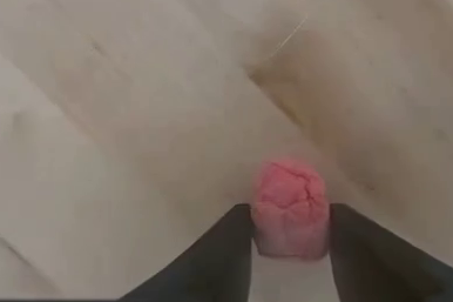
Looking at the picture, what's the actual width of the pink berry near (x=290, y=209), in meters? 0.020 meters
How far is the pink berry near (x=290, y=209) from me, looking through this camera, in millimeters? 98 millimeters
